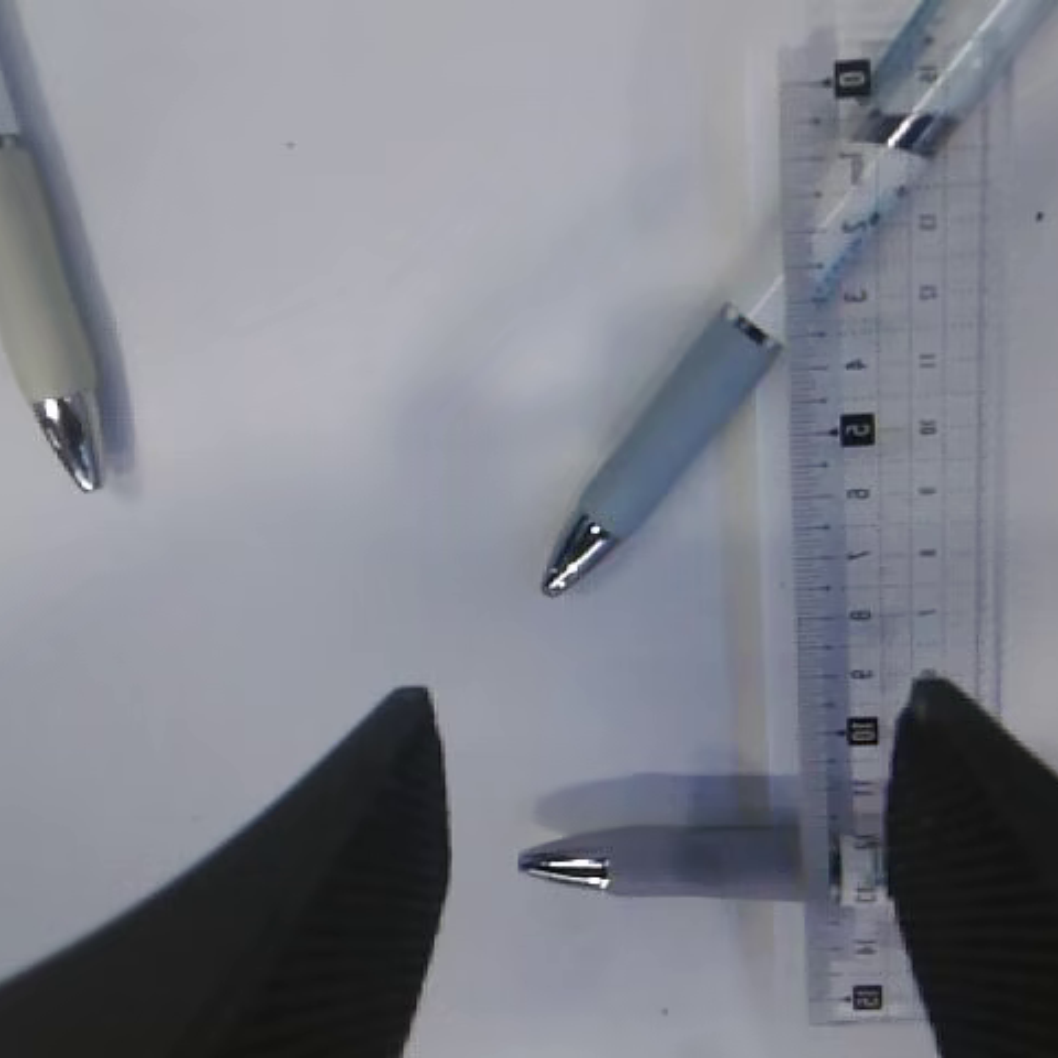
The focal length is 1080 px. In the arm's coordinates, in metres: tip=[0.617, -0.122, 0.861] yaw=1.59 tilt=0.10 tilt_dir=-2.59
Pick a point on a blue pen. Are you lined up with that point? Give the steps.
Blue pen: pixel (682, 430)
Going straight down, the gripper lands at: (675, 511)
Gap right in the image: about 0.001 m
Gap up in the image: about 0.016 m
Image right, in the arm's axes = (cos(yaw), sin(yaw)) = (cos(1.59), sin(1.59)) = (-0.019, 1.000)
Image up, in the arm's axes = (-sin(yaw), cos(yaw)) = (-1.000, -0.019)
Move = gap right * image right + gap up * image up = 0.001 * (-0.019, 1.000) + 0.016 * (-1.000, -0.019) = (-0.016, 0.001) m
Target = tip + move = (0.617, -0.122) + (-0.016, 0.001) = (0.601, -0.121) m
Length of the move = sqrt((-0.016)^2 + 0.001^2) = 0.016 m
Lined up (within 0.02 m)? 0.016 < 0.02, so yes
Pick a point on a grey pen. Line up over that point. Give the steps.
Grey pen: pixel (704, 860)
Going straight down, the gripper lands at: (675, 511)
Gap right in the image: about 0.006 m
Gap up in the image: about -0.059 m
Image right, in the arm's axes = (cos(yaw), sin(yaw)) = (cos(1.59), sin(1.59)) = (-0.019, 1.000)
Image up, in the arm's axes = (-sin(yaw), cos(yaw)) = (-1.000, -0.019)
Move = gap right * image right + gap up * image up = 0.006 * (-0.019, 1.000) + (-0.059) * (-1.000, -0.019) = (0.059, 0.007) m
Target = tip + move = (0.617, -0.122) + (0.059, 0.007) = (0.676, -0.115) m
Length of the move = sqrt(0.059^2 + 0.007^2) = 0.059 m
Lined up to begin with (within 0.02 m)? 0.059 >= 0.02, so no
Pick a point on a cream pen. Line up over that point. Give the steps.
Cream pen: pixel (27, 263)
Going straight down, the gripper lands at: (675, 511)
Gap right in the image: about -0.099 m
Gap up in the image: about 0.041 m
Image right, in the arm's axes = (cos(yaw), sin(yaw)) = (cos(1.59), sin(1.59)) = (-0.019, 1.000)
Image up, in the arm's axes = (-sin(yaw), cos(yaw)) = (-1.000, -0.019)
Move = gap right * image right + gap up * image up = -0.099 * (-0.019, 1.000) + 0.041 * (-1.000, -0.019) = (-0.039, -0.100) m
Target = tip + move = (0.617, -0.122) + (-0.039, -0.100) = (0.578, -0.222) m
Length of the move = sqrt((-0.039)^2 + (-0.100)^2) = 0.107 m
Lined up to begin with (within 0.02 m)? 0.107 >= 0.02, so no
